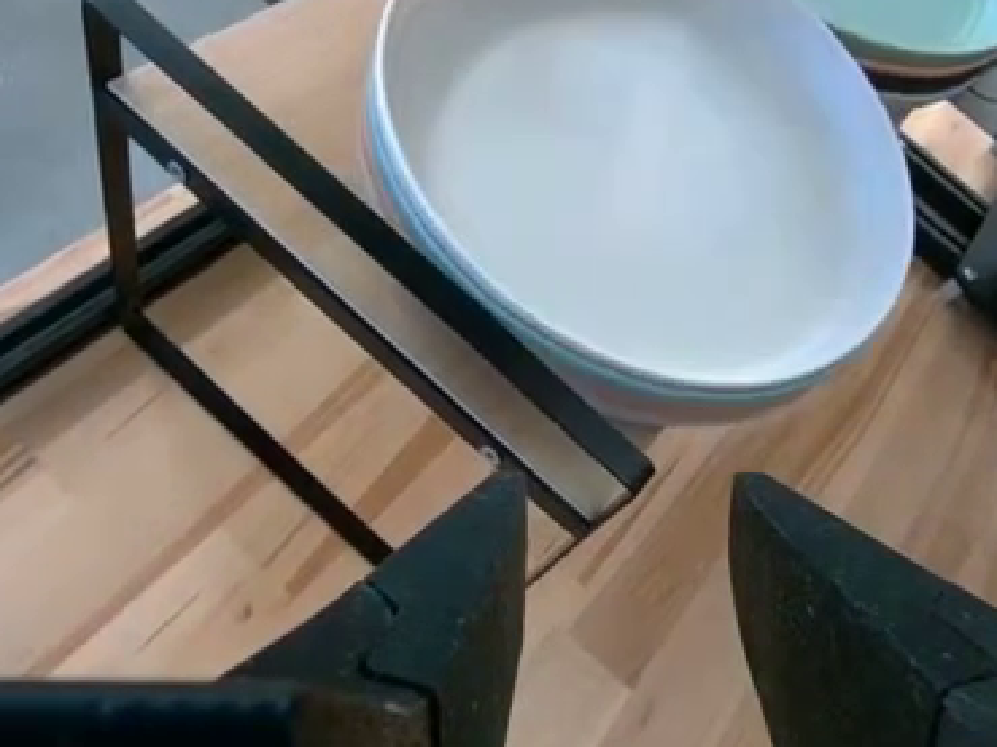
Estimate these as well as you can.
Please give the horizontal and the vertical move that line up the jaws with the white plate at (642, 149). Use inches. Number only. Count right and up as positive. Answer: (0.7, 0.8)
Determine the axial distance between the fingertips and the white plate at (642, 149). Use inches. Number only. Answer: 8.1
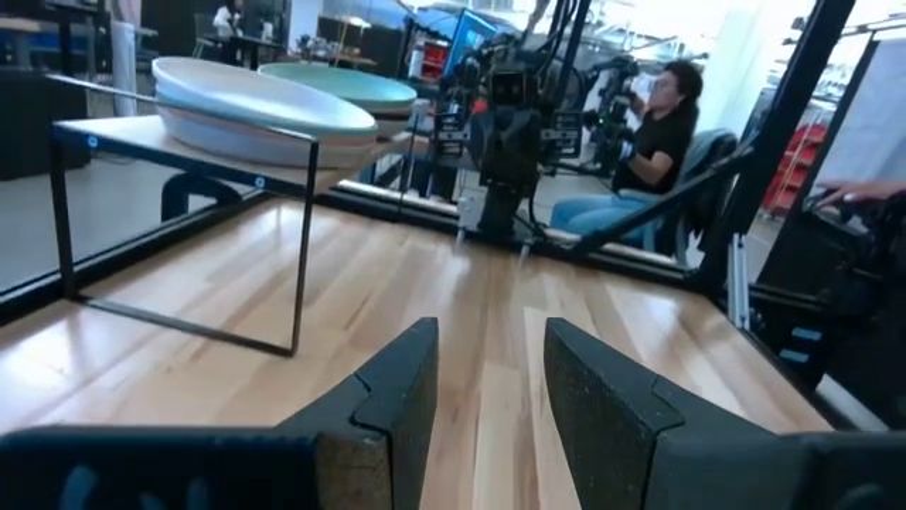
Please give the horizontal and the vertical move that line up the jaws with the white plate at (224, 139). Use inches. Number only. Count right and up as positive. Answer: (-7.1, 0.9)
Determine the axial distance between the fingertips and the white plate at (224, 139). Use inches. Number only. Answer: 9.7
